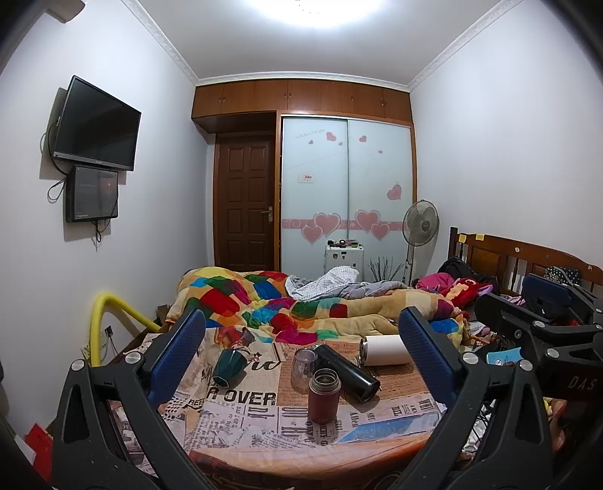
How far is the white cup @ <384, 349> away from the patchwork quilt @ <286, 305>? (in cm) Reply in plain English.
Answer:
In the real scene, the white cup @ <384, 349> and the patchwork quilt @ <286, 305> are separated by 63.1 cm, point to point.
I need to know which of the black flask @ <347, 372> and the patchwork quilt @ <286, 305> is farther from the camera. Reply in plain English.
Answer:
As for the black flask @ <347, 372> and the patchwork quilt @ <286, 305>, the farther away is the patchwork quilt.
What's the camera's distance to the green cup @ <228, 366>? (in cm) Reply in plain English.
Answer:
The green cup @ <228, 366> has a depth from the camera of 47.2 cm.
